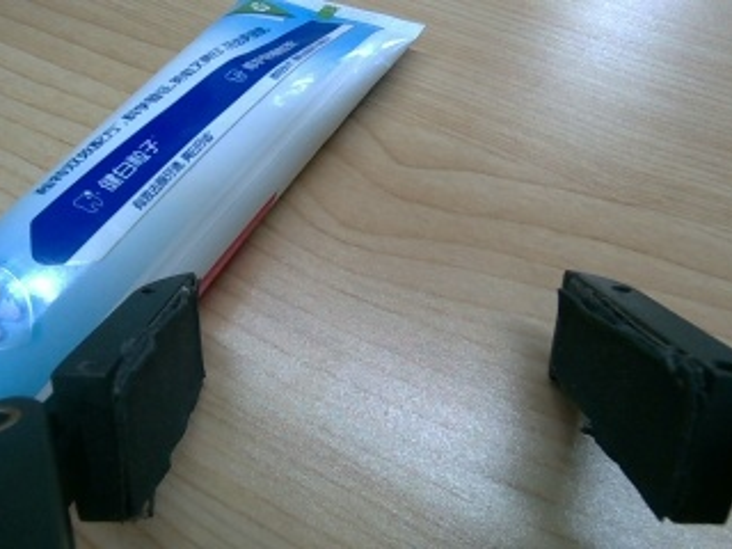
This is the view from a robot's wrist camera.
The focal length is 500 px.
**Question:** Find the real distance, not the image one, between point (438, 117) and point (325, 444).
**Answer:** 95 mm

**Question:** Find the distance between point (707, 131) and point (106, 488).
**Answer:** 166 mm

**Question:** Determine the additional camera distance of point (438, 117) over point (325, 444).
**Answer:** 45 mm

